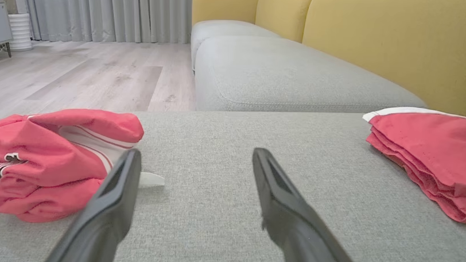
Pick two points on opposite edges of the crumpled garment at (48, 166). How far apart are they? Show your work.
True size ≈ 9.0 cm
Edges: (43, 114), (54, 220)
Apparent size = √((54 - 43)² + (220 - 114)²) = 107 px
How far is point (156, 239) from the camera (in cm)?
22.5
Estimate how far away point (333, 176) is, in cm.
29.4
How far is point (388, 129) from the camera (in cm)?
32.3
